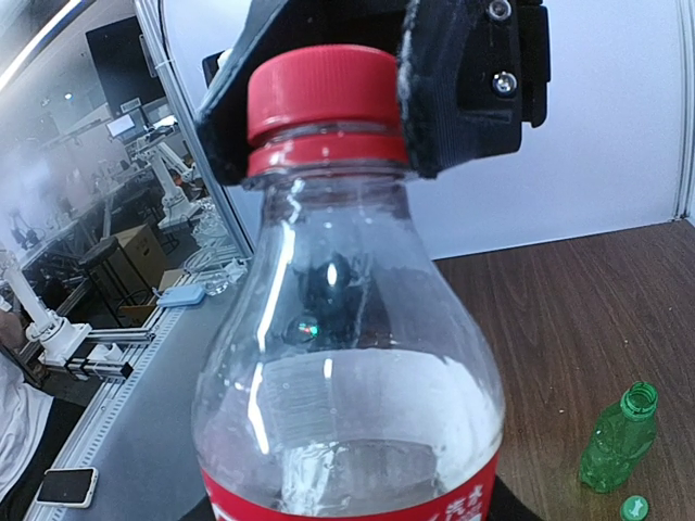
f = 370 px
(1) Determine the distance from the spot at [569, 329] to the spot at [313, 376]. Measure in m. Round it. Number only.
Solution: 0.53
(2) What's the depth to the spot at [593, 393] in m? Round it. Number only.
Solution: 0.38
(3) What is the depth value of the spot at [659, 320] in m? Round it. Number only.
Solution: 0.41
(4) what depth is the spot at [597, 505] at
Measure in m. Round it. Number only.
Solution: 0.26
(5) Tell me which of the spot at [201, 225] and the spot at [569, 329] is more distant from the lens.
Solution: spot at [201, 225]
